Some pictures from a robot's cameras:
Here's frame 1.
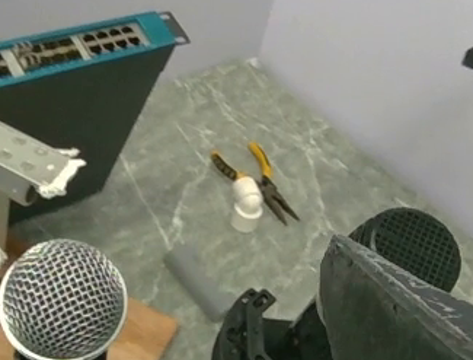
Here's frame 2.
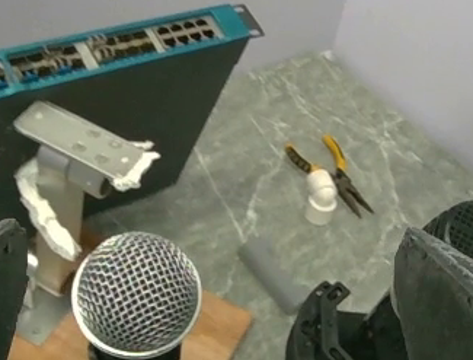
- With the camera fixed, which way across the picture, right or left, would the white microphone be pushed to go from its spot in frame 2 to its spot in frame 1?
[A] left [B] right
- [A]
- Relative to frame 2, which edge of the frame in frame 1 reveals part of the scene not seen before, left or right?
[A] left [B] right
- [B]
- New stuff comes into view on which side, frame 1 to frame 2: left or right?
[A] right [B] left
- [B]
